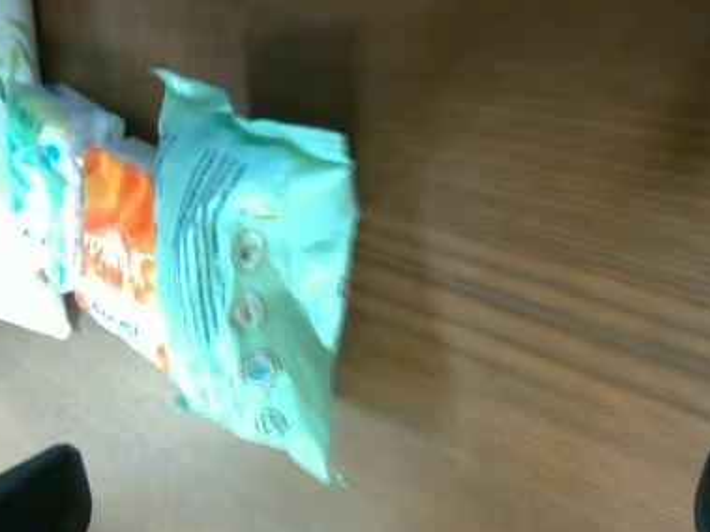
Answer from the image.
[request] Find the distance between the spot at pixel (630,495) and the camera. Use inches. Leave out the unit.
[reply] 6.4
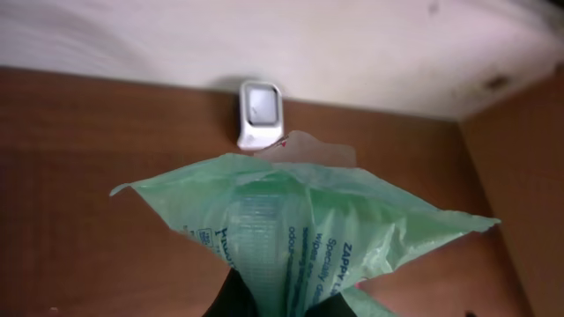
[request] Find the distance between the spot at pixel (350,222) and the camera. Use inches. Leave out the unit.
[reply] 2.6
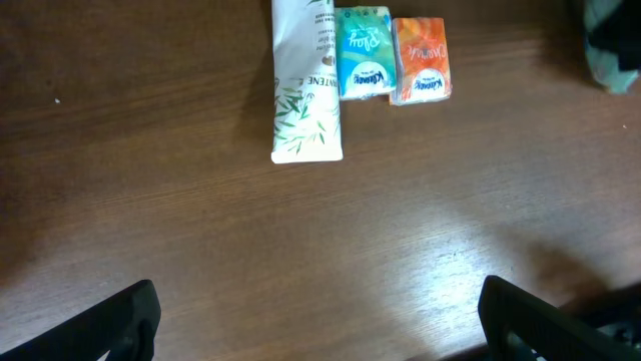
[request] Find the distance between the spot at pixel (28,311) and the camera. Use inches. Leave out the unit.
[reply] 10.6
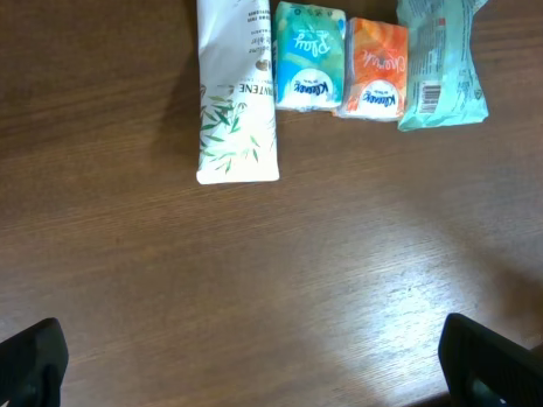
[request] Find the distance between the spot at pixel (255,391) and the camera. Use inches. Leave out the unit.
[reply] 13.0
